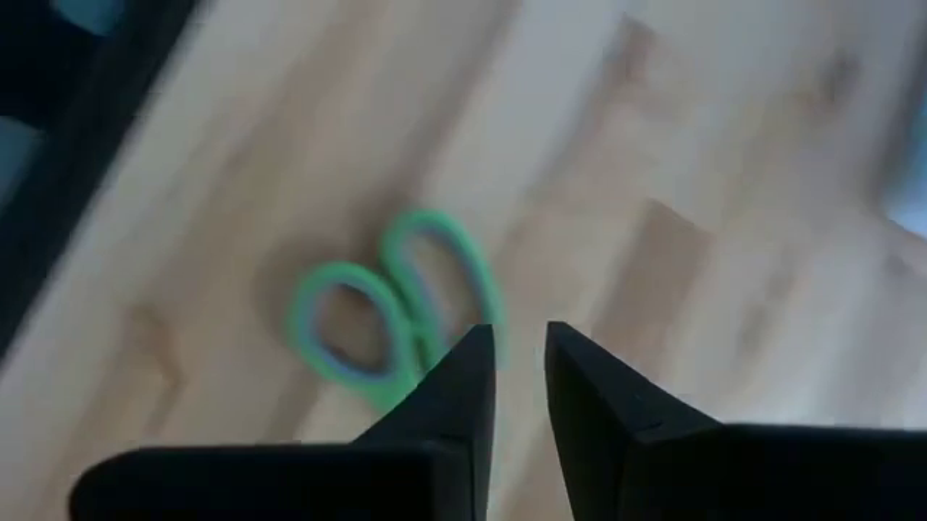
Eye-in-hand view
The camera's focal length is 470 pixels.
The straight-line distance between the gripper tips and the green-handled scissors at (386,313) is 7.0 centimeters.
